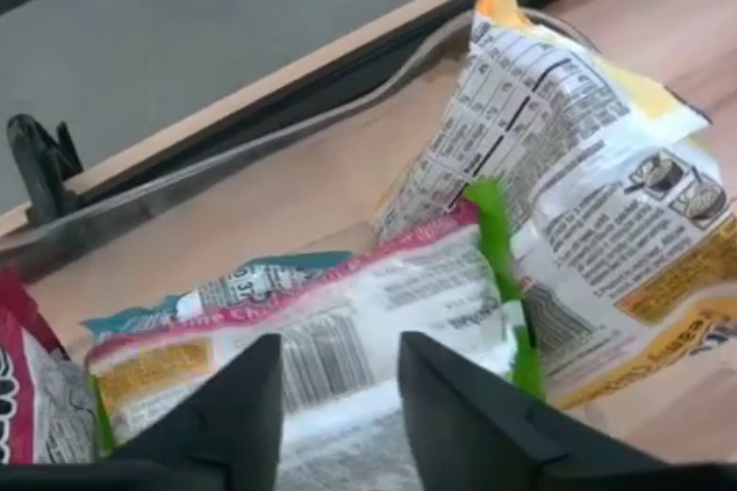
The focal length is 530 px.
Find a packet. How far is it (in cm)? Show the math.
Position in the image: (647, 283)
Opposite edges: (456, 95), (715, 343)
Apparent size = sqrt((715 - 456)**2 + (343 - 95)**2) = 359 px
True size ~ 9.6 cm
Distance from the camera = focal length * true size / apparent size = 530 * 9.6 / 359 = 14.2 cm
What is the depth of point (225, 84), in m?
1.341
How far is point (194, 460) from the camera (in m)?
0.058
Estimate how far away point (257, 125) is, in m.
0.278
